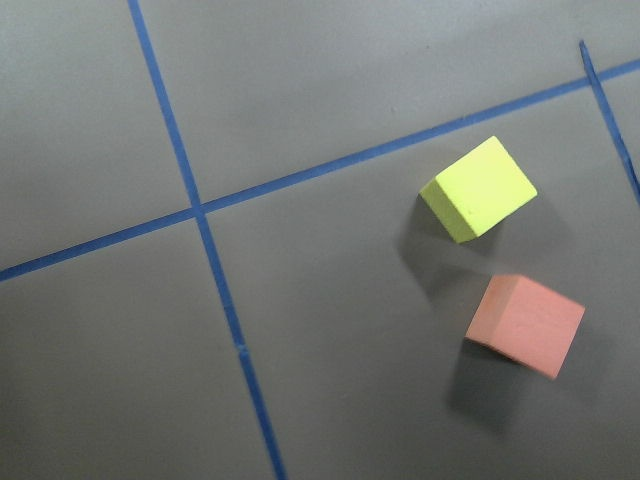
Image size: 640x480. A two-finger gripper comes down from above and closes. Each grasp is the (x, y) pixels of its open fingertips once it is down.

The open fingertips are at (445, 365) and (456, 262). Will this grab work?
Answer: No

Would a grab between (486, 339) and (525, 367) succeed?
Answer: No

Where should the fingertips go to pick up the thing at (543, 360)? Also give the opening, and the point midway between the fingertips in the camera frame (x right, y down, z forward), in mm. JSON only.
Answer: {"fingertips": [[504, 367], [540, 281]], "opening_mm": 80, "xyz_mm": [173, 70, 398]}

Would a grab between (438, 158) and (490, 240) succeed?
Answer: Yes

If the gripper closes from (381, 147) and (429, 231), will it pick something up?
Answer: No

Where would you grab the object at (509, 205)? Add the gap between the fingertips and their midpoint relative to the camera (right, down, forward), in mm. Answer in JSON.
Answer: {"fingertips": [[452, 153], [493, 232]], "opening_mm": 78, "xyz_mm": [133, -43, 406]}

